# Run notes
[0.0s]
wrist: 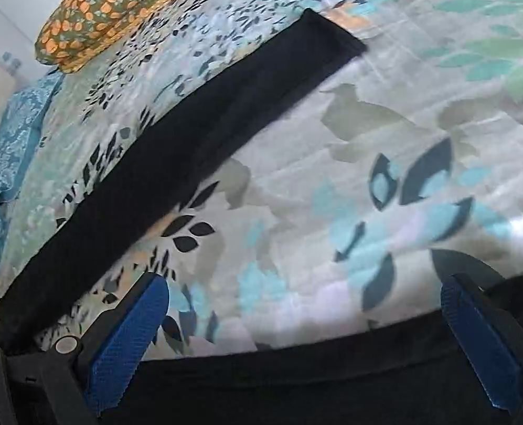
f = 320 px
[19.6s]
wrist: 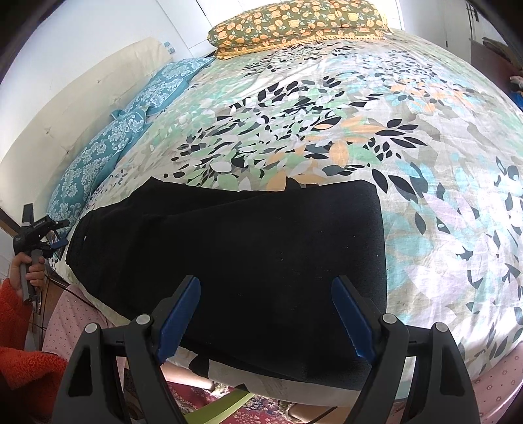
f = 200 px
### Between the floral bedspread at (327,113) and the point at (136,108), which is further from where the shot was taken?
Comparing the point at (136,108) with the floral bedspread at (327,113), the object at greater depth is the point at (136,108).

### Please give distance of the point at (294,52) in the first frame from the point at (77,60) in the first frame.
A straight line from the point at (294,52) in the first frame to the point at (77,60) in the first frame would be 1.111 m long.

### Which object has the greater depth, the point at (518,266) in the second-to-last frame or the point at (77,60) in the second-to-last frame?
Of the point at (518,266) in the second-to-last frame and the point at (77,60) in the second-to-last frame, the one with the larger depth is the point at (77,60) in the second-to-last frame.

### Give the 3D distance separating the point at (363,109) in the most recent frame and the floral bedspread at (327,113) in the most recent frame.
The Euclidean distance from the point at (363,109) in the most recent frame to the floral bedspread at (327,113) in the most recent frame measures 0.066 m.

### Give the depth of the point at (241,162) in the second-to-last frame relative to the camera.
The depth of the point at (241,162) in the second-to-last frame is 0.305 m.

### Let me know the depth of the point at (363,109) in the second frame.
Relative to the camera, the point at (363,109) in the second frame sits at a depth of 0.274 m.

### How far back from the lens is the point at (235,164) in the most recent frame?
Seen from the camera, the point at (235,164) in the most recent frame lies at a depth of 0.306 m.

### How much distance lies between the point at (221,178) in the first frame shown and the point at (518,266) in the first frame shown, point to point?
Taking depth into account, the point at (221,178) in the first frame shown and the point at (518,266) in the first frame shown are 0.261 m apart.

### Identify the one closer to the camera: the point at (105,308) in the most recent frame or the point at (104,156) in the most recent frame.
Looking at the point at (105,308) in the most recent frame and the point at (104,156) in the most recent frame, the camera sits closer to the point at (105,308) in the most recent frame.

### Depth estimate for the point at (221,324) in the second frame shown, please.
The estimated depth of the point at (221,324) in the second frame shown from the camera is 0.156 m.

